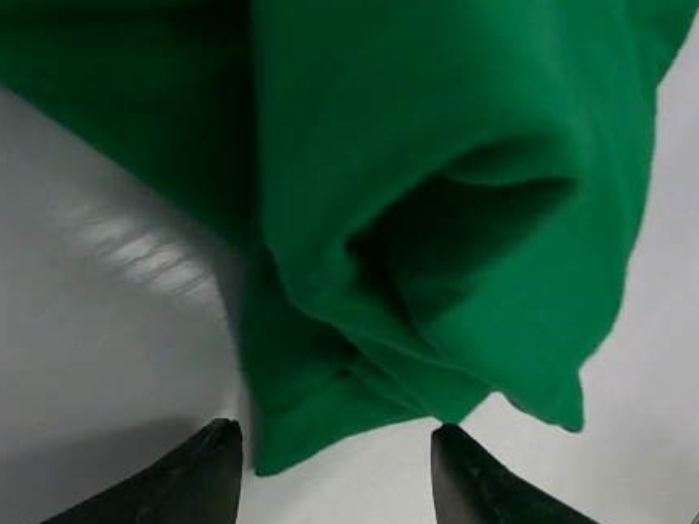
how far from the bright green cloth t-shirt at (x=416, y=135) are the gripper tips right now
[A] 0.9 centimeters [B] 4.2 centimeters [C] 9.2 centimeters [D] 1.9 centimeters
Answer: C
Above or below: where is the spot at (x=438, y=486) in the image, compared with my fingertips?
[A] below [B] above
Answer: A
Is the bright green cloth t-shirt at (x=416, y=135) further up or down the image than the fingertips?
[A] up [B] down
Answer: A
